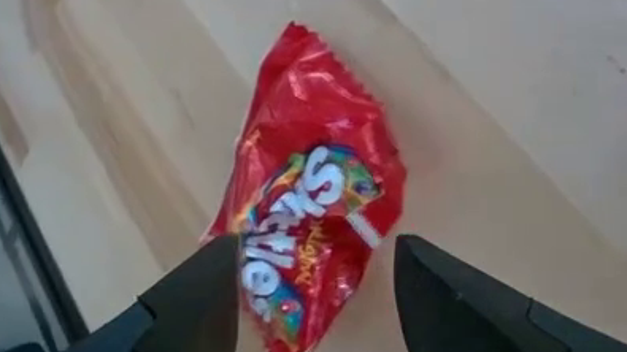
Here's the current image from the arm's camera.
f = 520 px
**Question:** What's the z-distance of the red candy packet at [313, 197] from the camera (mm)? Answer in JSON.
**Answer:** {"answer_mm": 128}

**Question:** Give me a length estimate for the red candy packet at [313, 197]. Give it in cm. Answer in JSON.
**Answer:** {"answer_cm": 7.2}

